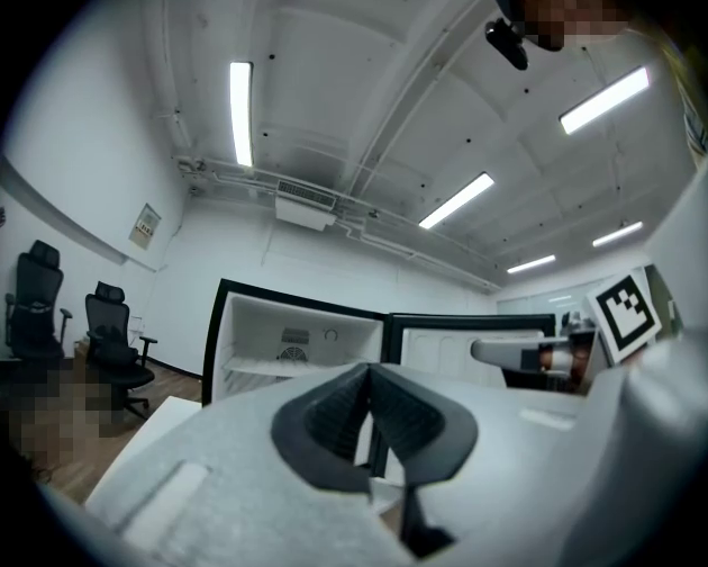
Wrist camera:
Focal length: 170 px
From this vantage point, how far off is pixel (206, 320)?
2.09 meters

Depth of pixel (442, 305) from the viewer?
3.64 meters

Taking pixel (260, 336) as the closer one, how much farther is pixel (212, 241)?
1.84 meters

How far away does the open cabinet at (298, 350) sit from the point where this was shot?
0.52 meters

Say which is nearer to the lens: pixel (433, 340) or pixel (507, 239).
pixel (433, 340)

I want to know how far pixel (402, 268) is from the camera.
3.45 meters

